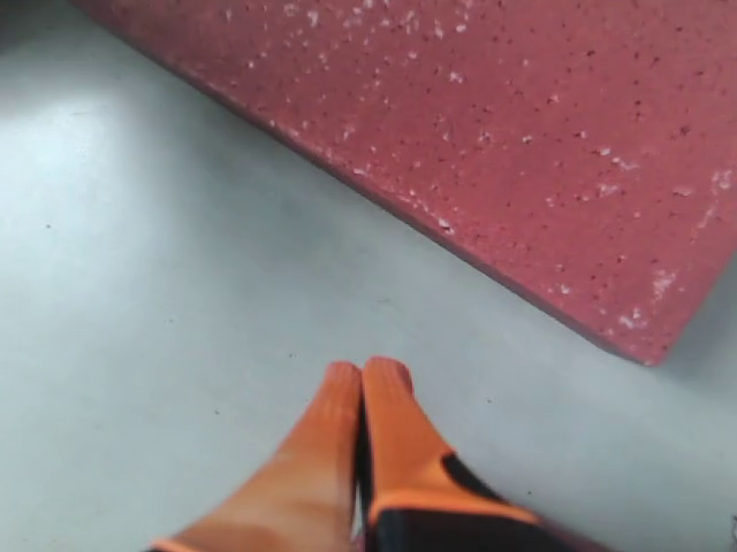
- Need depth of the spot at x=492, y=436 from the camera.
- About 20.5 centimetres from the camera.
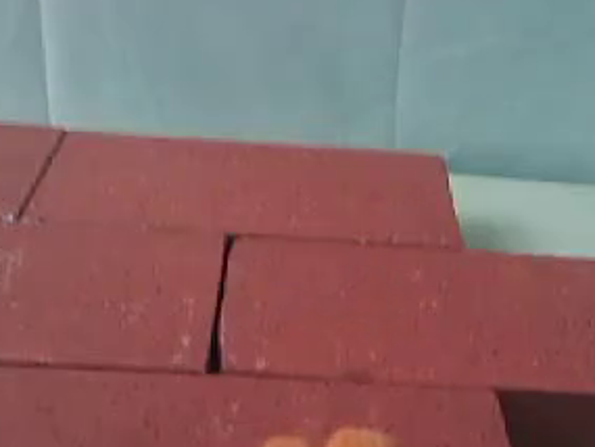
- Need depth of the spot at x=506, y=358 from the camera.
- About 47.3 centimetres from the camera.
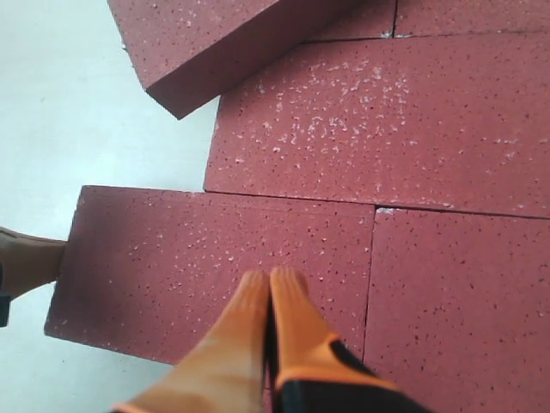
- Need depth of the spot at x=18, y=206 from the camera.
- About 43.5 centimetres from the camera.
